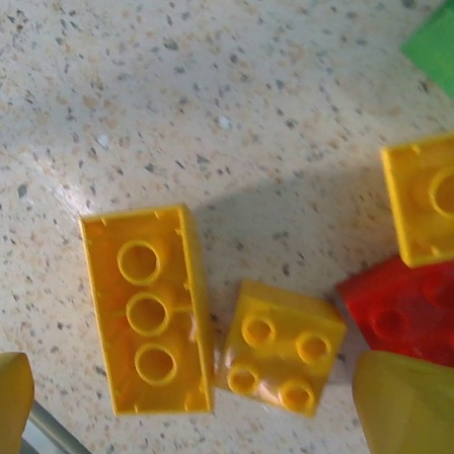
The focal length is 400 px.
Which way must the red brick located at (x=423, y=317) move to reach the long yellow brick located at (x=150, y=309), left or right?

Left

The small yellow brick located at (x=281, y=348) is the target. Which way does the red brick located at (x=423, y=317) have to move in the image to reach it, right or left?

Left

With the gripper camera view in mind, would the small yellow brick located at (x=281, y=348) be wider than 2 centimetres?

Yes

